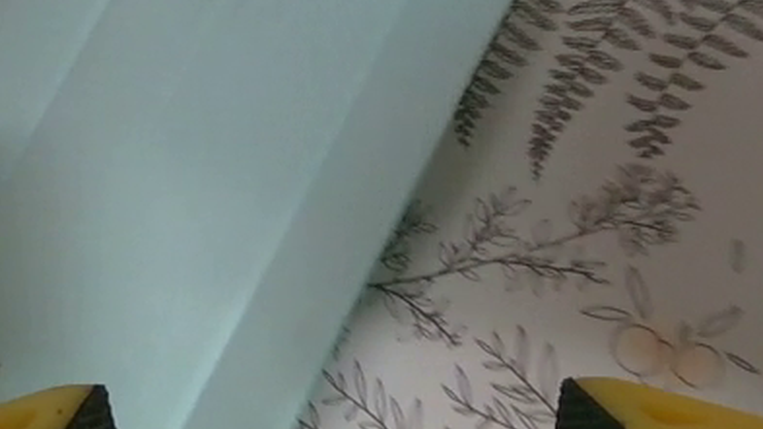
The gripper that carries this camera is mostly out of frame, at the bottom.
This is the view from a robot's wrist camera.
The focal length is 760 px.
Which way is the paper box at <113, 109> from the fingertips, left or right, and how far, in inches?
Left: 2.5 in.

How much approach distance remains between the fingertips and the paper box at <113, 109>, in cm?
13.8 cm.

